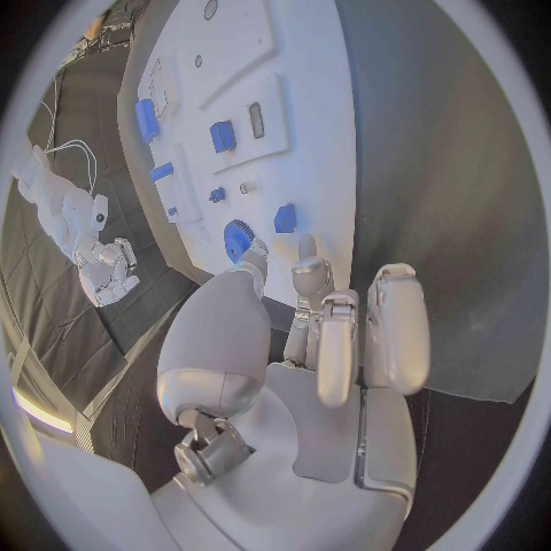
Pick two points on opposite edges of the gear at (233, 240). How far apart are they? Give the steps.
True span ≈ 4.4 cm
Opposite edges: (226, 250), (247, 224)
Span in the image = sqrt((247 - 226)^2 + (250 - 224)^2) = 33 px
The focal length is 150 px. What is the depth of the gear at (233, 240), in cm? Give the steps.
Depth = focal length * true span / span in the image = 150 * 4.4 / 33 = 20.0 cm
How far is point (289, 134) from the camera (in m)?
0.106
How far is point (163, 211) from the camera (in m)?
0.356
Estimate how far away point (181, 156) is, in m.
0.183
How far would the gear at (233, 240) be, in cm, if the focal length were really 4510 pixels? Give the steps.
Depth = focal length * true span / span in the image = 4510 * 4.4 / 33 = 601.3 cm
